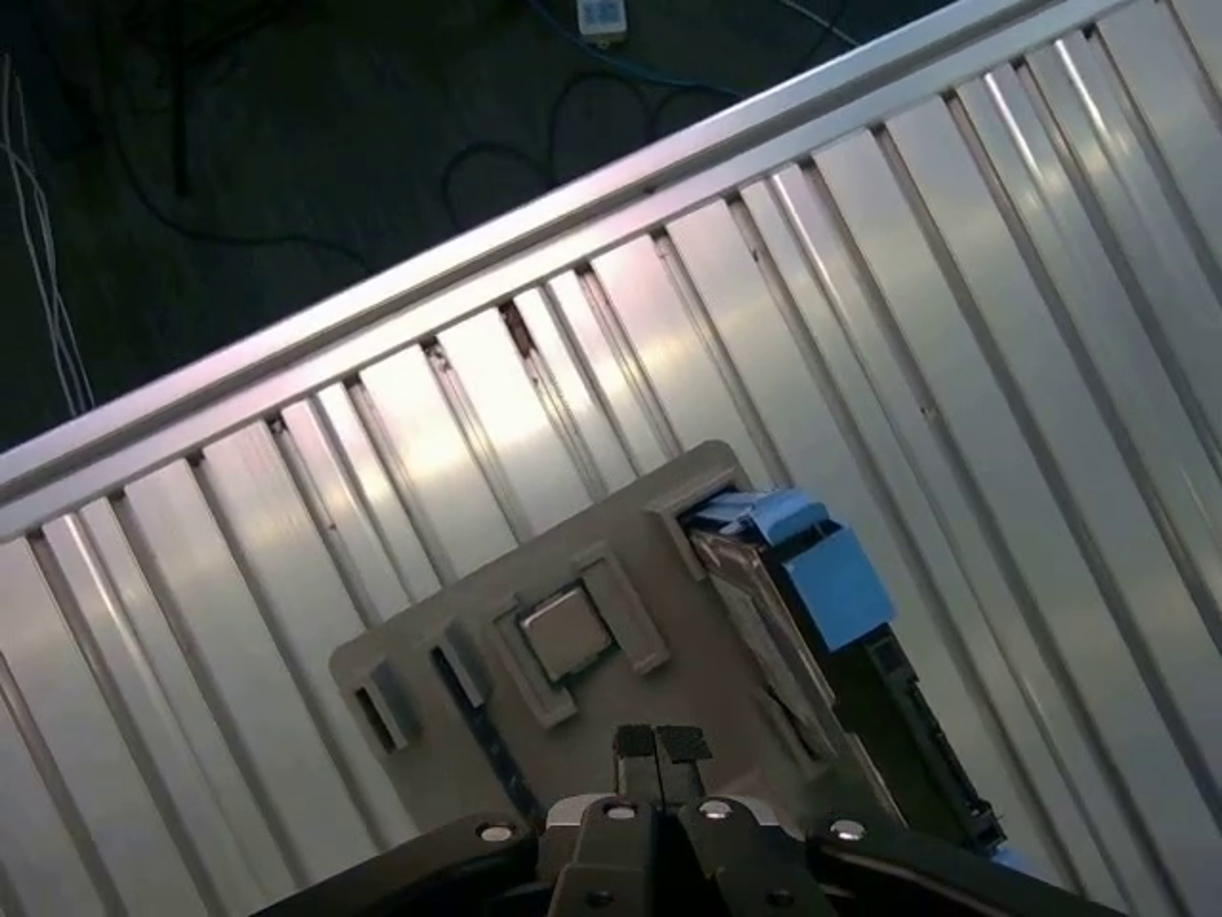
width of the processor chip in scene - 32 millimeters.
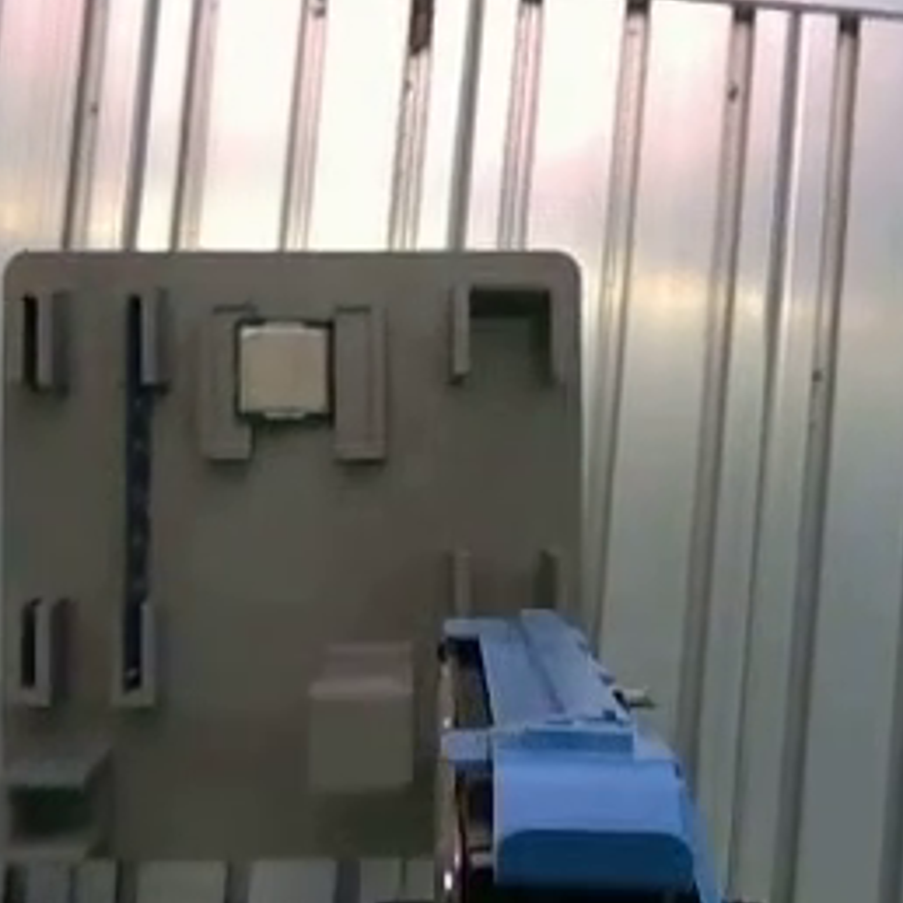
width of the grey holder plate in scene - 205 millimeters.
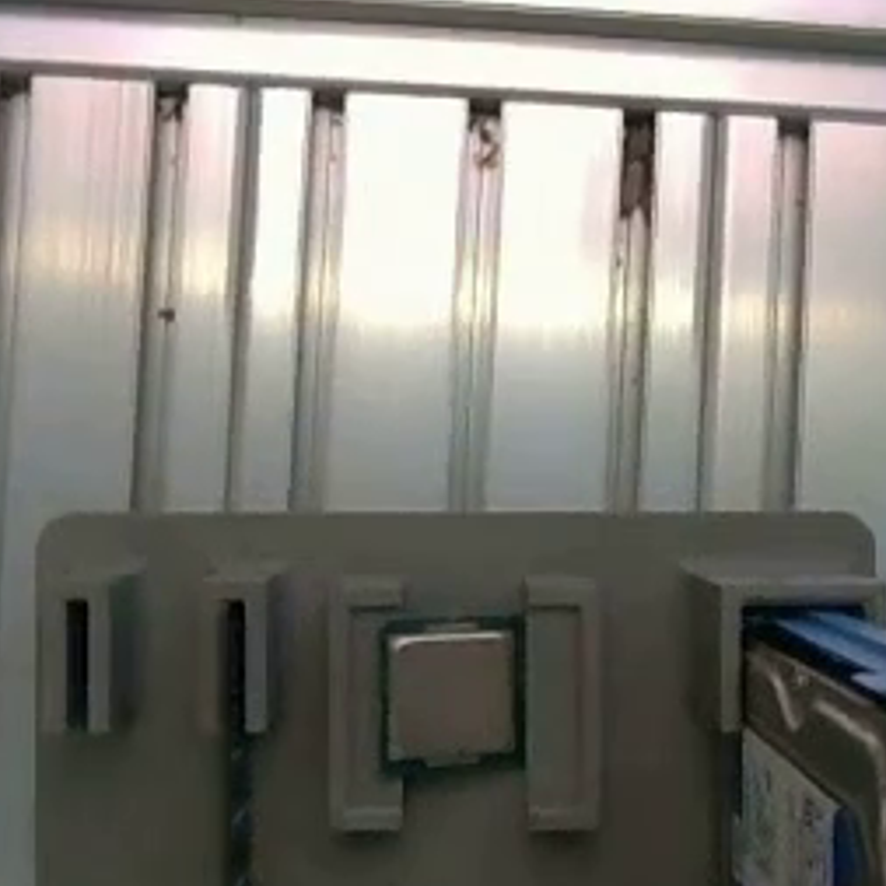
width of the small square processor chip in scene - 31 millimeters.
